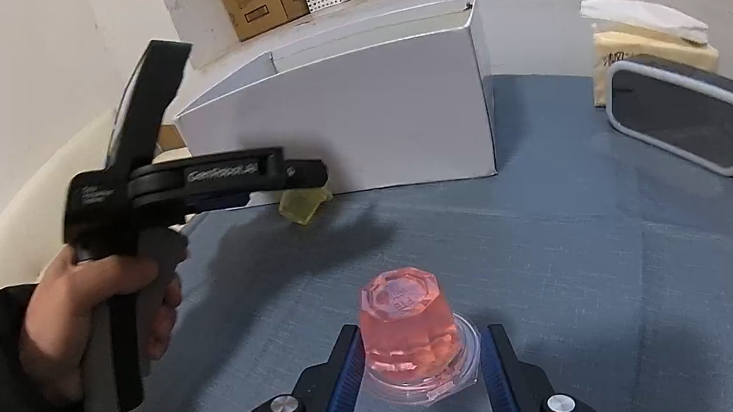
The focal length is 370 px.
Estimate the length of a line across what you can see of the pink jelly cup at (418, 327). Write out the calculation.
Real span ≈ 5.4 cm
Endpoints: (410, 267), (429, 404)
Apparent span = √((429 − 410)² + (404 − 267)²) = 138 px
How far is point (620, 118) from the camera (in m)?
0.28
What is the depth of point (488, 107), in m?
0.26
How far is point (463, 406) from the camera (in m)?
0.16
